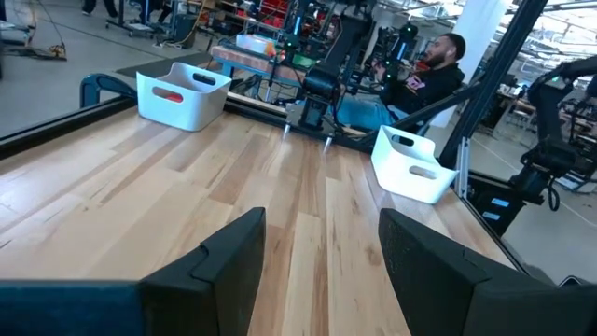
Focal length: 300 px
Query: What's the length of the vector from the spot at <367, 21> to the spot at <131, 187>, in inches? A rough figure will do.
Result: My estimate is 22 in.
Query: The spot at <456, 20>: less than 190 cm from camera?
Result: no
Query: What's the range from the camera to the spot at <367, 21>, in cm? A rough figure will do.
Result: 64 cm.
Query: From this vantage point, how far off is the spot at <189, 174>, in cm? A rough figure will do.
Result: Roughly 45 cm from the viewpoint.
